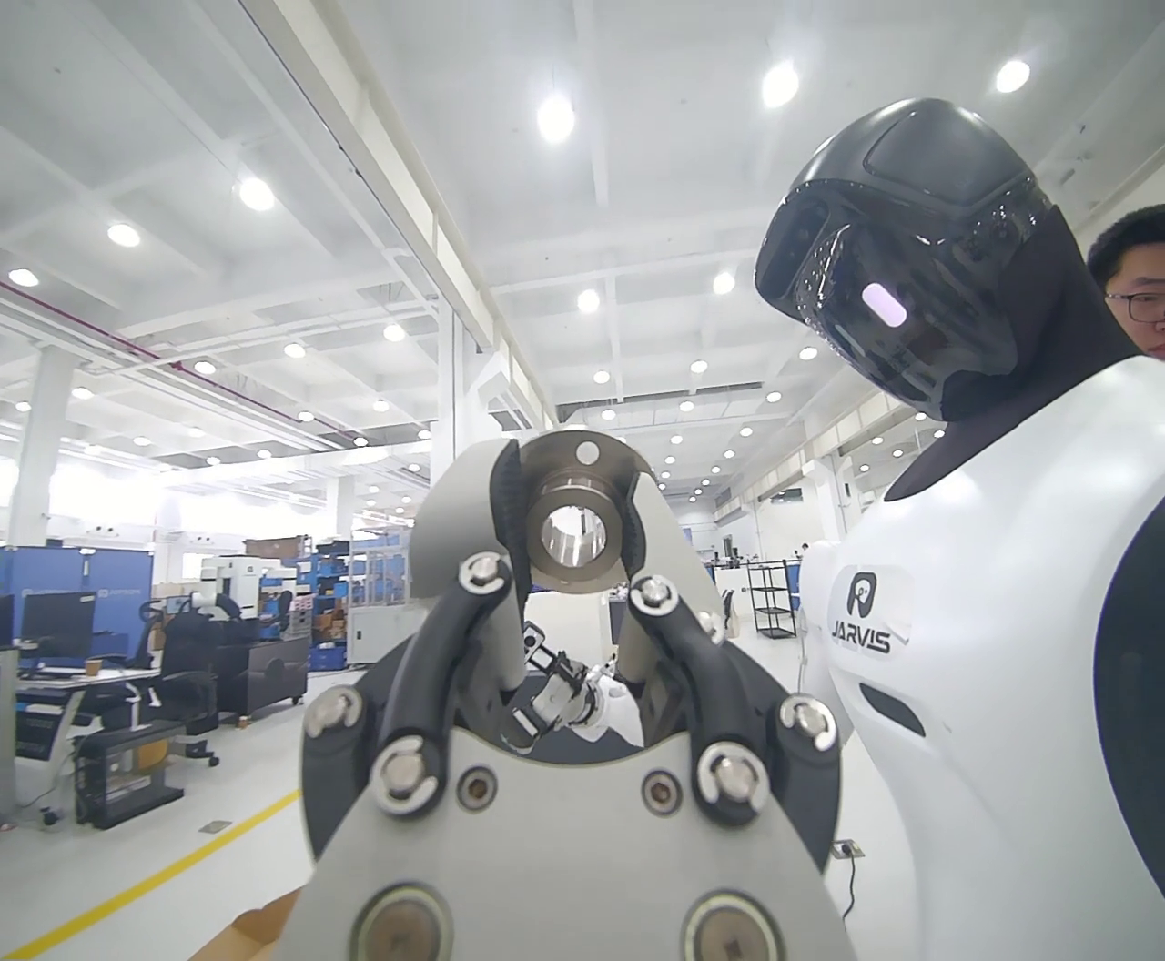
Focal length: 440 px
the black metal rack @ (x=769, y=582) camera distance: 635 centimetres
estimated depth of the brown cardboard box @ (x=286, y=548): 589 centimetres
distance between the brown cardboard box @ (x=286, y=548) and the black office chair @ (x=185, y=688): 310 centimetres
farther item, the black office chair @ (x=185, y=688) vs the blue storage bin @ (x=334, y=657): The blue storage bin
